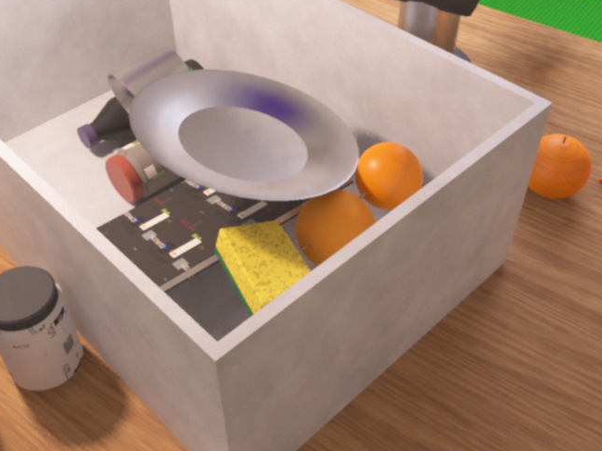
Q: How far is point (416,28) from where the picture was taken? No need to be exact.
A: 97 centimetres.
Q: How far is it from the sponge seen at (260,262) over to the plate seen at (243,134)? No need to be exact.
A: 16 centimetres.
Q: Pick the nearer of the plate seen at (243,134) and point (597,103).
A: The plate seen at (243,134).
